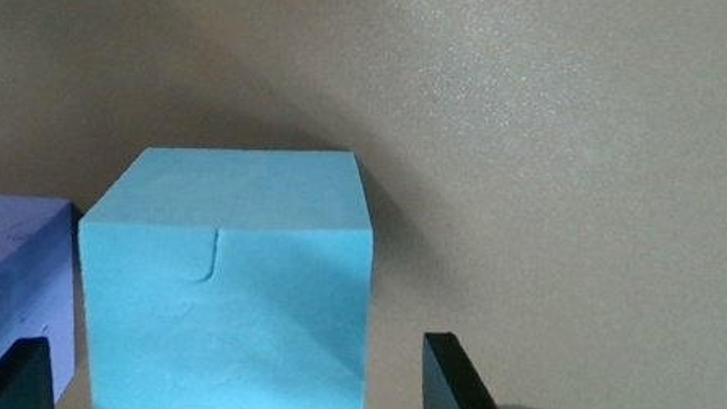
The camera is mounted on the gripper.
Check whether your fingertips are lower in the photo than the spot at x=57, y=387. no
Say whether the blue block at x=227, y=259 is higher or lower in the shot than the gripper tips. higher
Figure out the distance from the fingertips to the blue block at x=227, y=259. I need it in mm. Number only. 46
